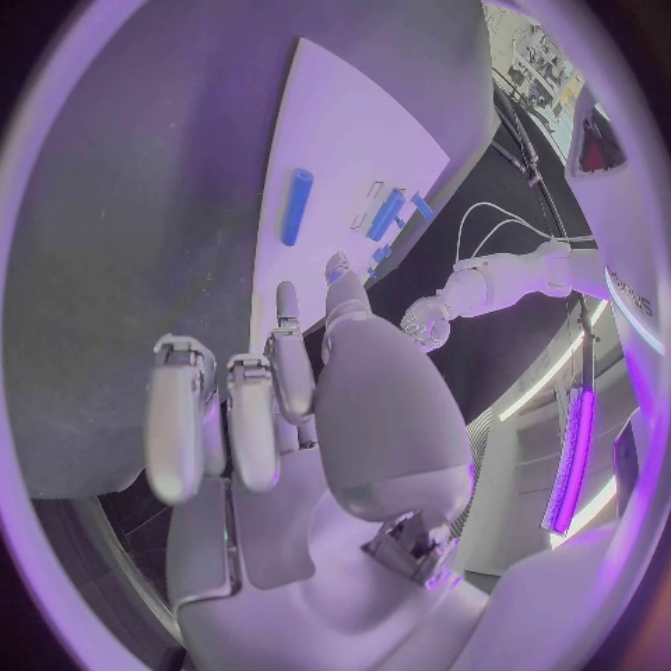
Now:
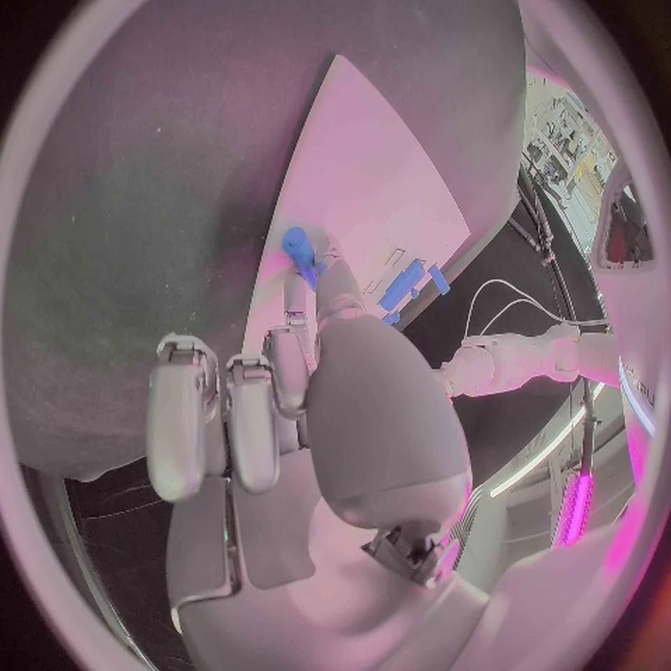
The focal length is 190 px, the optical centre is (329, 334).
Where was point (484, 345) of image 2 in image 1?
[475, 267]
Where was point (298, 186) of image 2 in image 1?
[285, 147]
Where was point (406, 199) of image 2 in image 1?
[378, 138]
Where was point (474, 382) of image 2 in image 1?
[469, 303]
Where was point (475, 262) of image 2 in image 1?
[461, 187]
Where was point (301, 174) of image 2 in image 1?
[287, 137]
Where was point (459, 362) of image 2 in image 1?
[452, 286]
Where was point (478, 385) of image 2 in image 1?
[473, 305]
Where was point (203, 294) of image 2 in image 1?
[216, 254]
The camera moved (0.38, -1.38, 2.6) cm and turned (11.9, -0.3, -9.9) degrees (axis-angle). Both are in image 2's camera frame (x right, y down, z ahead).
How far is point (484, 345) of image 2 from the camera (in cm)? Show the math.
In image 1: (475, 267)
Lens distortion: too large to triangulate
Depth ≈ 34.2 cm
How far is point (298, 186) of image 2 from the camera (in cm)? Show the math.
In image 1: (285, 147)
Lens distortion: too large to triangulate
Depth ≈ 8.1 cm
